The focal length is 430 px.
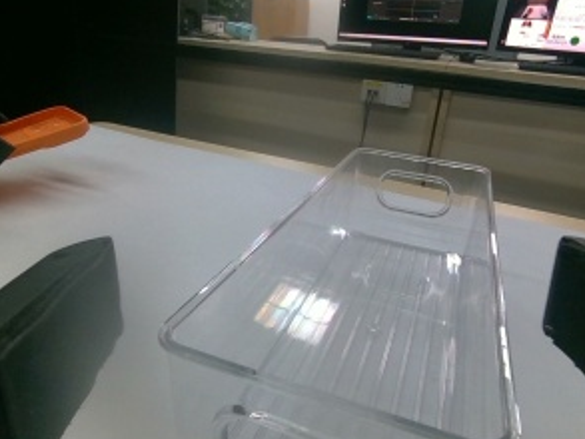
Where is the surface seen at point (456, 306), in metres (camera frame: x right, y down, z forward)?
(0.105, 0.056, 0.276)

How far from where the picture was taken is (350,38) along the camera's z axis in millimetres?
1806

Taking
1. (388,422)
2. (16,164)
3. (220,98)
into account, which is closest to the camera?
(388,422)

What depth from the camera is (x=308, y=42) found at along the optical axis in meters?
1.944

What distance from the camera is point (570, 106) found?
50.19 inches

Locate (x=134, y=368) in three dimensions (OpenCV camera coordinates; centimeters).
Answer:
(-7.8, 7.3, 21.2)

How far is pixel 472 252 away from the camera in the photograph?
0.280m

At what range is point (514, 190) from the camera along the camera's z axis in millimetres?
1434

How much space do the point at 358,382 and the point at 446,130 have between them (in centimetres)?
137.5

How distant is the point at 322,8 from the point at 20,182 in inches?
97.80

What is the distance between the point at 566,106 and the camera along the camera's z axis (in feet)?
4.197

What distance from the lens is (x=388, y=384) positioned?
21.3 cm

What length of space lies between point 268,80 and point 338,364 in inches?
59.17

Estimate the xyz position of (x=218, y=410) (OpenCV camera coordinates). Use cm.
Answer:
(-2.2, 5.6, 12.7)

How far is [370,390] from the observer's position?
209mm

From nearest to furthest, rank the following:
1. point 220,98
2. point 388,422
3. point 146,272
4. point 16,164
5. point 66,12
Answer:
point 388,422 → point 146,272 → point 16,164 → point 66,12 → point 220,98

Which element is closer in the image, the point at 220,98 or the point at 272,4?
the point at 220,98

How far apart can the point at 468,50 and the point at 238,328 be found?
1.729 metres

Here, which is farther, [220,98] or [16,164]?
[220,98]

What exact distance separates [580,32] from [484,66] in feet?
1.314

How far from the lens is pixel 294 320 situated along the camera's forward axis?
0.828 feet

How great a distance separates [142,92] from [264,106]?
440 mm

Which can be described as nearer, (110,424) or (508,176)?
(110,424)
